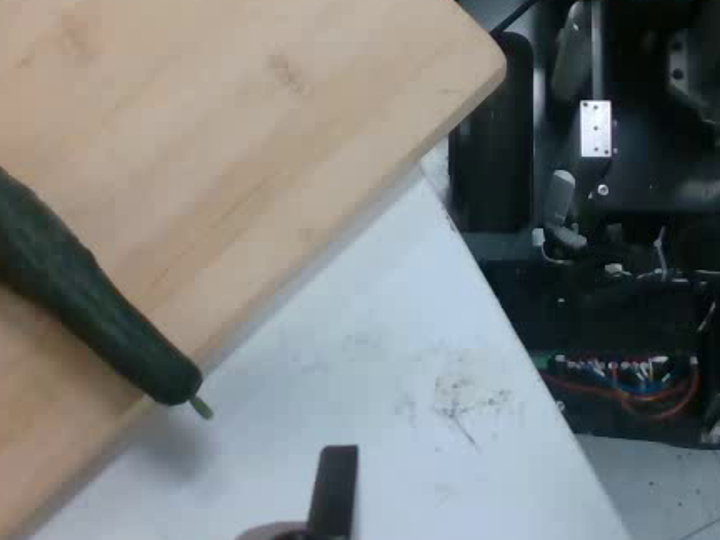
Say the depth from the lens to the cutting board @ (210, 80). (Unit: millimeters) about 415 millimeters
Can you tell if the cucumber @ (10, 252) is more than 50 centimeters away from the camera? no
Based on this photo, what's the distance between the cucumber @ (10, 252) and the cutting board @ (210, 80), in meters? about 0.106 meters
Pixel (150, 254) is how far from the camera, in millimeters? about 399 millimeters
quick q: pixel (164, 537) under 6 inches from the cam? no
